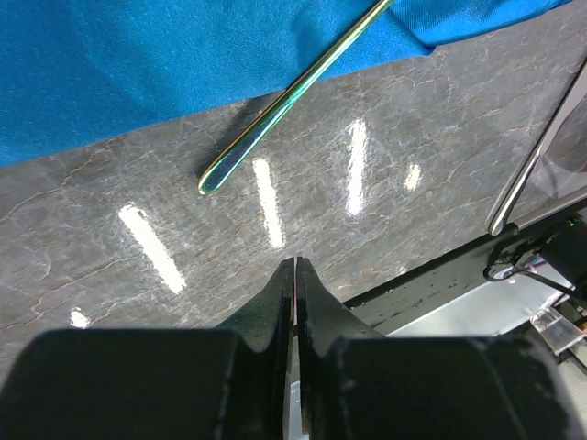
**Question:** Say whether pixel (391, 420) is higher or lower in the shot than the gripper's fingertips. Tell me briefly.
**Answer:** In the shot, pixel (391, 420) appears lower than the gripper's fingertips.

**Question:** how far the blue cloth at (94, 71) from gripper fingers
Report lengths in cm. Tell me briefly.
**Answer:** The gap between the jaw tips and the blue cloth at (94, 71) is about 9.6 centimeters.

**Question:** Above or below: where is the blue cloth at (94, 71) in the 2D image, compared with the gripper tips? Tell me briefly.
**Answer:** The blue cloth at (94, 71) appears above the gripper tips in the 2D image.

